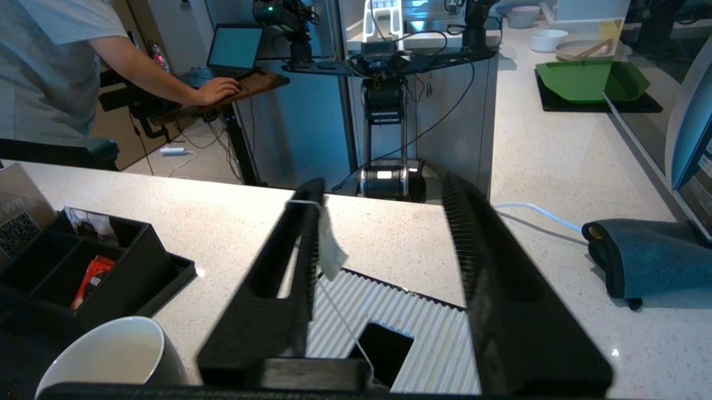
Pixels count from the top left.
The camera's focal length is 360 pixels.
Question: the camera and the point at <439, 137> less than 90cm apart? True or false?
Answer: False.

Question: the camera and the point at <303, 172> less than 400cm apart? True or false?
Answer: True.

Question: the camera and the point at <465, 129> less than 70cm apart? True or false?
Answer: False.

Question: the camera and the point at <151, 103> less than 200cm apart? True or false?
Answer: True.

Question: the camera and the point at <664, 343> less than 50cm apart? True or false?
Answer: True.

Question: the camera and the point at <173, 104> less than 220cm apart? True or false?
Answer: True.

